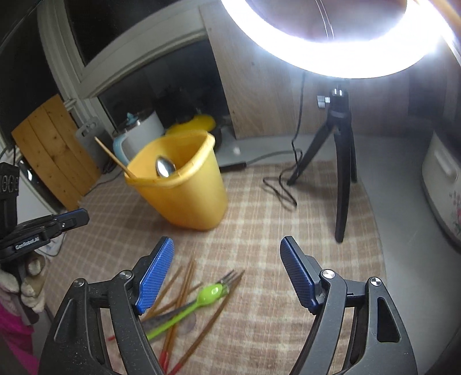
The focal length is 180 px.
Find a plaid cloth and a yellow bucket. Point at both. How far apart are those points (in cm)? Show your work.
Plaid cloth: pixel (260, 333), depth ≈ 17.3 cm
Yellow bucket: pixel (191, 198), depth ≈ 24.2 cm
Offset in the image plane ≈ 19.7 cm
Depth offset = 24.2 − 17.3 = 6.9 cm
Straight-line distance = √(offset in the image plane² + depth offset²) = √(19.7² + 6.9²) = 20.9 cm
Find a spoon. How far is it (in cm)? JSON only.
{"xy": [165, 168], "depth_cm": 32.0}
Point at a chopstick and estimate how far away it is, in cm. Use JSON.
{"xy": [215, 317], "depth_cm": 20.0}
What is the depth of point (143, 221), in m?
0.374
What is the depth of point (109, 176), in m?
0.607
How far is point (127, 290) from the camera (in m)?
0.062
